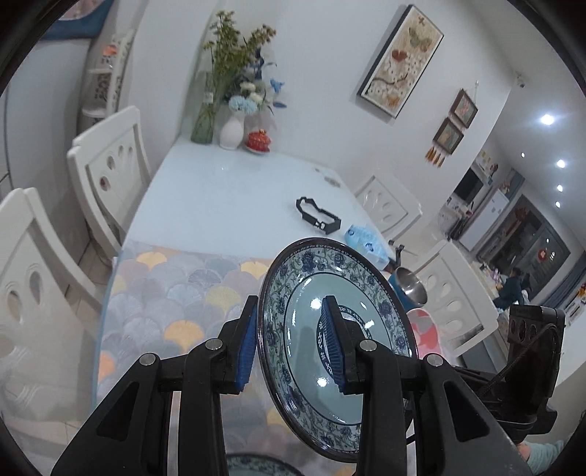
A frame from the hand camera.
<question>At what distance from the camera does the white table at (227,190) appear? Answer in a sentence.</question>
<answer>Measured from the camera, the white table at (227,190) is 60.3 cm away.</answer>
<question>Would the small red pot at (259,140) be farther from the viewpoint than point (355,429)? (Y/N)</question>
<answer>Y.</answer>
<question>Between the white table at (227,190) and the small red pot at (259,140), how far is it? Answer in a sentence.</question>
<answer>The estimated distance from the white table at (227,190) to the small red pot at (259,140) is 36.6 cm.</answer>
<question>Where along the depth axis is point (129,138), counting from the camera? Answer in a sentence.</question>
<answer>The estimated depth of point (129,138) from the camera is 47.7 cm.</answer>
<question>What's the z-distance of point (163,225) from the camera? Answer in a sentence.</question>
<answer>The z-distance from the camera to point (163,225) is 41.6 cm.</answer>
<question>How far from the camera would you say point (299,84) is? Answer in a sentence.</question>
<answer>The distance between the camera and point (299,84) comes out to 77.3 cm.</answer>
<question>In this picture, how far from the camera is point (455,350)? Answer in a sentence.</question>
<answer>The camera sees point (455,350) at a depth of 49.8 cm.</answer>
<question>which one closer to camera, point (218,259) or point (164,151)? Answer in a sentence.</question>
<answer>Out of point (218,259) and point (164,151), closest to the camera is point (218,259).</answer>
